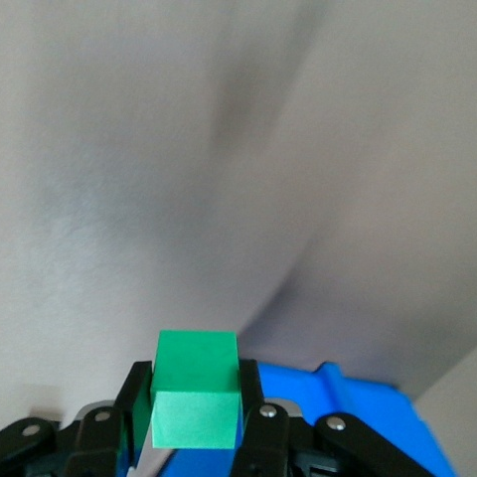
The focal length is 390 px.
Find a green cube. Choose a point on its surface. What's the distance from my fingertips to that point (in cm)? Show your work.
Where the fingertips would meet: at (194, 380), depth ≈ 16.4 cm
Green cube: at (196, 372), depth ≈ 15.3 cm
Forward = object depth − fingertip depth = 15.3 − 16.4 = -1.1 cm
Right of the fingertips ≈ 0.1 cm
Down from the fingertips ≈ -0.7 cm
Distance = √(forward² + right² + down²) = √((-1.1)² + 0.1² + (-0.7)²) = 1.3 cm
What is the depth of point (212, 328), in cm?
36.6
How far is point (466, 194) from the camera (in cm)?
30.8
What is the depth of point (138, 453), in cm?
13.1
